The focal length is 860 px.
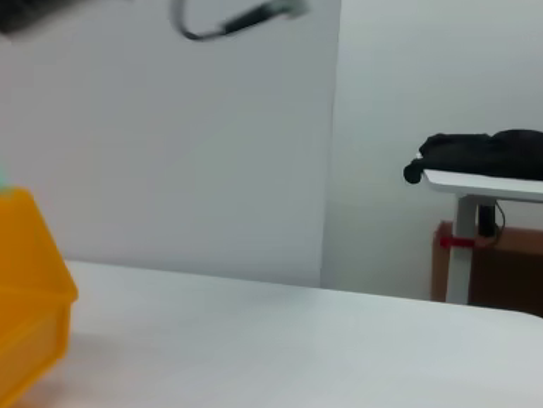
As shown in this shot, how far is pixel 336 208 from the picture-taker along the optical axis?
9.223ft

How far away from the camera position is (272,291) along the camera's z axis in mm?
761

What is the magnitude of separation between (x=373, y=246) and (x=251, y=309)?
2130 mm

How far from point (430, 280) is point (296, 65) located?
6.944ft

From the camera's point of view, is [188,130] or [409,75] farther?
[409,75]

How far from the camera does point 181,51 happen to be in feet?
2.587

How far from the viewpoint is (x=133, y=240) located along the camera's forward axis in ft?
2.700

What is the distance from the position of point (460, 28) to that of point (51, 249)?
7.706 ft

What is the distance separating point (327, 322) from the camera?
2.258 feet

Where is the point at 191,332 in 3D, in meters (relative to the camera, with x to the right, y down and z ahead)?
(-0.060, 0.096, 0.645)

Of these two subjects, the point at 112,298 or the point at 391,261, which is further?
the point at 391,261

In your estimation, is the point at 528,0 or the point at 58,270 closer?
the point at 58,270

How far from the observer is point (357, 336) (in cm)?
66.3

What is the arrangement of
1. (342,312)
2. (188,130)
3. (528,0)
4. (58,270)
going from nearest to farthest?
(58,270), (342,312), (188,130), (528,0)

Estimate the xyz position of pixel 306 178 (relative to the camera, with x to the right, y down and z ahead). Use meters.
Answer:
(0.033, -0.024, 0.795)

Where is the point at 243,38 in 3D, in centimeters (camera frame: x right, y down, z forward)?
(-2.6, -15.1, 78.0)

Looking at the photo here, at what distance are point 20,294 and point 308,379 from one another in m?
0.194

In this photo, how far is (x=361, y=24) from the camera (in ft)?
8.873

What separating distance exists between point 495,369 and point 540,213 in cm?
230.0

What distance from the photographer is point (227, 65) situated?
0.786 m

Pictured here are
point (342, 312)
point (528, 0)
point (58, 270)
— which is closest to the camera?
point (58, 270)

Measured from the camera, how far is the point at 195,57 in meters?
0.788

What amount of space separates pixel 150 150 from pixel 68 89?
0.098m
